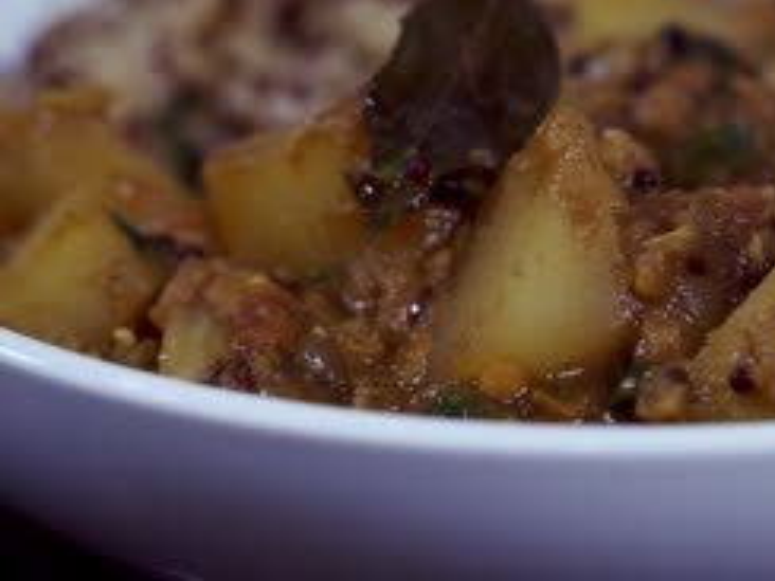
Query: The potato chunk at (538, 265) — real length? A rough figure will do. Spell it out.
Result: Three centimetres.
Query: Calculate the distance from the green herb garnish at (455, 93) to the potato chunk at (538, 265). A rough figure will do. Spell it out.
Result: Three centimetres.
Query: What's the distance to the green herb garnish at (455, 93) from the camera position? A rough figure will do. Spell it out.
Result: Thirty-seven centimetres.
